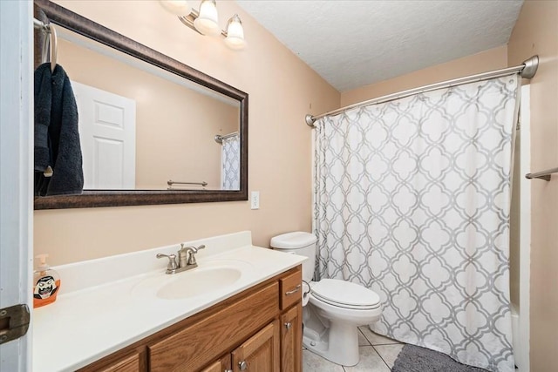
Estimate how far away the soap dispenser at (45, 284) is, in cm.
72.1
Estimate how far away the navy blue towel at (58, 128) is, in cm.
66.8
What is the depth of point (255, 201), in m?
1.573
